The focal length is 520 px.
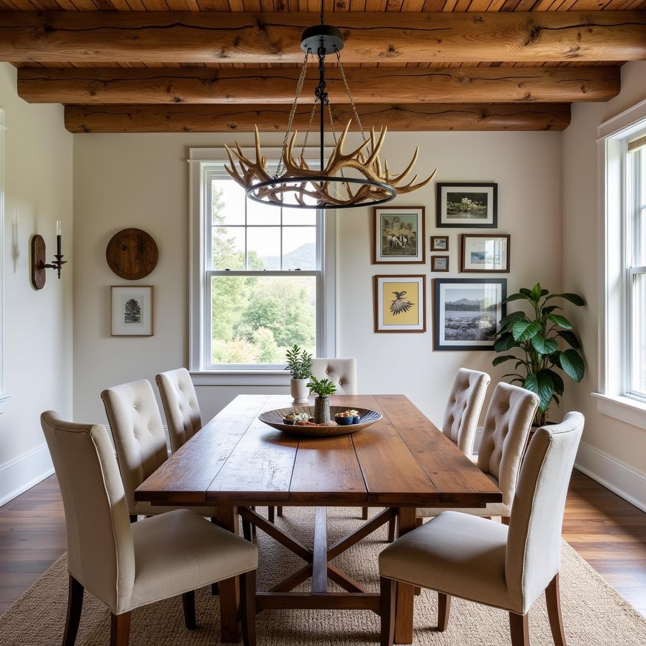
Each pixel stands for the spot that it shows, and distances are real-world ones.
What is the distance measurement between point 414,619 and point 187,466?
3.85 ft

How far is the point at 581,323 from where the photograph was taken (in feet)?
13.6

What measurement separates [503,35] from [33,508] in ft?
13.5

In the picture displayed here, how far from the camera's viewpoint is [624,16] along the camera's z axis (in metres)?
3.07

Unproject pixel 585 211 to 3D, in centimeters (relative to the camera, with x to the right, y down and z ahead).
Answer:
(205, -87, 408)

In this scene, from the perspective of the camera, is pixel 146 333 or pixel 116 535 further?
pixel 146 333

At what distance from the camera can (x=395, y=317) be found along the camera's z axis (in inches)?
175

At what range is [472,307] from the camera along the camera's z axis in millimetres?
4449

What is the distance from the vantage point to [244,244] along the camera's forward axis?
14.9ft

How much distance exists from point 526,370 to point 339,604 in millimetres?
3012

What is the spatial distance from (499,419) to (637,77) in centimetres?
267

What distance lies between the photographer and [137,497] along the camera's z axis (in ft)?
5.23

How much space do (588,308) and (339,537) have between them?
2.62 m

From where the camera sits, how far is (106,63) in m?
3.67

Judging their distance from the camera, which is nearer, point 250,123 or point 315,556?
point 315,556

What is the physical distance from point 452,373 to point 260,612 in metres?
2.84

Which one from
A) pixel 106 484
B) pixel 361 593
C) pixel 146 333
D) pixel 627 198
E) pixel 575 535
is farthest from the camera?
pixel 146 333

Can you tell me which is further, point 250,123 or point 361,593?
point 250,123

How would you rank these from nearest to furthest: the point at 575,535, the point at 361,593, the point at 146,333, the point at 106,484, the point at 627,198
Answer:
the point at 106,484 → the point at 361,593 → the point at 575,535 → the point at 627,198 → the point at 146,333

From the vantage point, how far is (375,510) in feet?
11.2

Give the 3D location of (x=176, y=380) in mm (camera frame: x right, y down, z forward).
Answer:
(-815, 319, 2914)

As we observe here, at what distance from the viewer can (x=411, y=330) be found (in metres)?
4.45

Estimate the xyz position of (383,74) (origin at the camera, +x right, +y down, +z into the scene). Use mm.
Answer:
(442, -1801, 3789)
